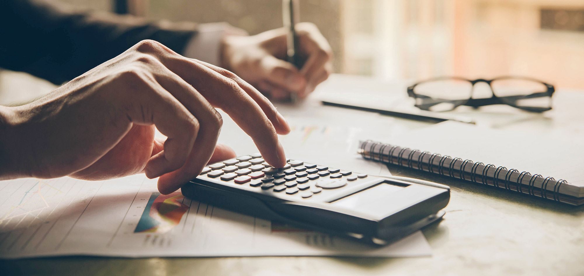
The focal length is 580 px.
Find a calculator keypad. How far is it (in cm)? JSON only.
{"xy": [282, 177], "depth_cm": 32.8}
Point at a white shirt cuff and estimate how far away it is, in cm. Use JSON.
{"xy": [207, 42], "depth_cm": 68.3}
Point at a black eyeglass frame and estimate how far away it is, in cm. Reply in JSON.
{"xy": [484, 100], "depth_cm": 54.6}
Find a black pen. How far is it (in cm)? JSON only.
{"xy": [401, 113], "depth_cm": 50.6}
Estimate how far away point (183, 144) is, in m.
0.324
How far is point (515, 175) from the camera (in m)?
0.330
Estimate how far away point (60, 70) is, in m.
0.682
